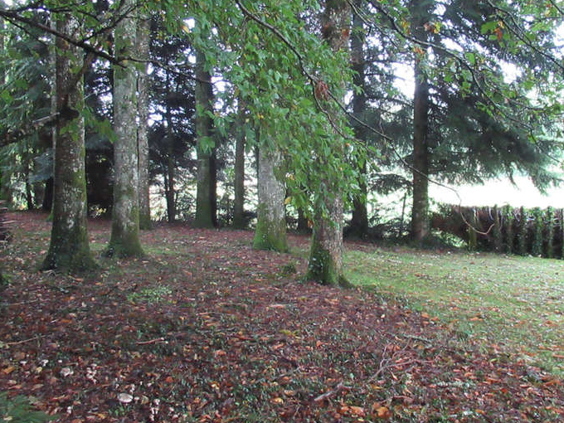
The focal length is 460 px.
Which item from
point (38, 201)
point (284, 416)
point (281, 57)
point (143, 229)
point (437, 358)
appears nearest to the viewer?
point (281, 57)

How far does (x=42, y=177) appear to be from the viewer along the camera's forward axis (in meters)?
14.4

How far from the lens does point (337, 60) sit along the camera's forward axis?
3.51 m

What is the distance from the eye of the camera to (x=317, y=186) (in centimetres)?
313

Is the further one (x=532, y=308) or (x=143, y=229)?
(x=143, y=229)

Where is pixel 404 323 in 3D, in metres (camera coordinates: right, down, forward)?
(1.43, 1.28, 5.29)

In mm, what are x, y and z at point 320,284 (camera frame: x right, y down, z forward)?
(566, 1011, 6536)

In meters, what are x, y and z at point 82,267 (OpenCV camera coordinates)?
(-2.66, 0.73, 6.59)

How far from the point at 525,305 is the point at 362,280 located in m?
2.59

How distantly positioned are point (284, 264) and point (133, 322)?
367cm

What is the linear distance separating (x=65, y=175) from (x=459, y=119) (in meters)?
10.2

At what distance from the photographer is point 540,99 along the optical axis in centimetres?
356

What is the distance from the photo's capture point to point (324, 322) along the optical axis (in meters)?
5.07

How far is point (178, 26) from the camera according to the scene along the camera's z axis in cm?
346

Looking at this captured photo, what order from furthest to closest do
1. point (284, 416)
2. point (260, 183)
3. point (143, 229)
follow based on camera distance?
point (143, 229) → point (260, 183) → point (284, 416)

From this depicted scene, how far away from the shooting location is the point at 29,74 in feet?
45.9

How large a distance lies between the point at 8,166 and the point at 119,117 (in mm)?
10371

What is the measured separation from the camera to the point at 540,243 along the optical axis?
13.3 metres

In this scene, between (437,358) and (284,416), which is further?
(437,358)

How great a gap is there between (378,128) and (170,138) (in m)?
7.42

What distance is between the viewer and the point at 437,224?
14.4 metres

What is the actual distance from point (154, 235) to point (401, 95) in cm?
774
